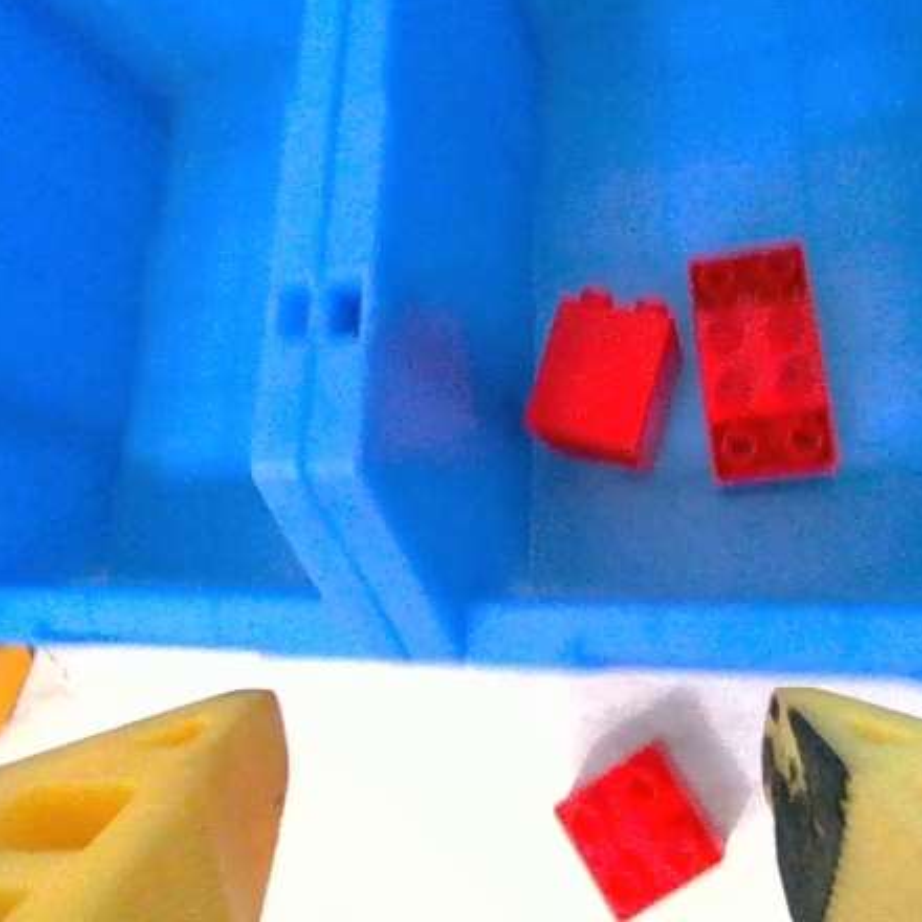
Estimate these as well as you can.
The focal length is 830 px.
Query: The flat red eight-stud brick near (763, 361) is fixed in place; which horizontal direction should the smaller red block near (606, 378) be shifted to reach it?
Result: right
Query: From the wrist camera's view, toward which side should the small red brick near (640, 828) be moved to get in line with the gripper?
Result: left
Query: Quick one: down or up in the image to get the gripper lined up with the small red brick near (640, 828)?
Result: down
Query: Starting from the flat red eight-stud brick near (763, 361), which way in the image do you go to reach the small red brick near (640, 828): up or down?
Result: down
